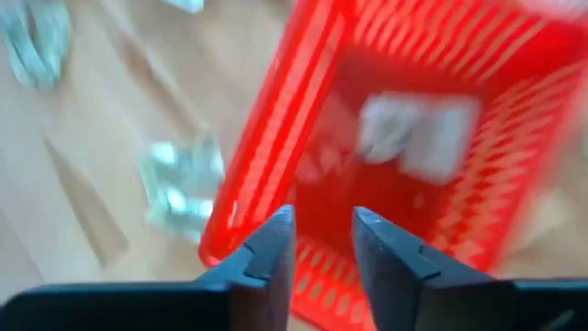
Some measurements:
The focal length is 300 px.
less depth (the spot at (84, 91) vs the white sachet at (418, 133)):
white sachet at (418, 133)
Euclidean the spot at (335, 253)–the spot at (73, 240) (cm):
20.1
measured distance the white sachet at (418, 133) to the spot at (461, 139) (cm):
2.2
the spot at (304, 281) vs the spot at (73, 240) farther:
spot at (73, 240)
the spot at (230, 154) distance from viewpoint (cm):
19.9
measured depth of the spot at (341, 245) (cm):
17.8
